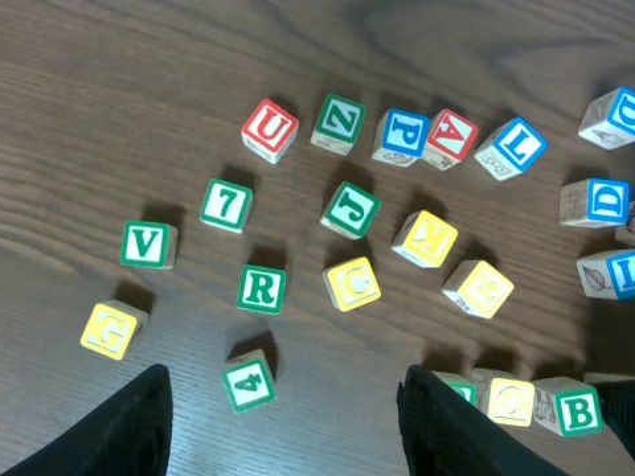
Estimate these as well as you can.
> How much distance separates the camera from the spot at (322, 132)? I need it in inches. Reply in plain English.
The spot at (322, 132) appears at a camera distance of 11.9 inches.
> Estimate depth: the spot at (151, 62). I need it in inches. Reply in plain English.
Along the camera's viewing axis, the spot at (151, 62) is 12.6 inches out.
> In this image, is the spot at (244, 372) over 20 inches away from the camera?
no
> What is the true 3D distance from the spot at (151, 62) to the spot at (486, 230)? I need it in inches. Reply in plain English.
Measured point to point, the spot at (151, 62) and the spot at (486, 230) are 11.3 inches apart.
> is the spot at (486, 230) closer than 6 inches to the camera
no
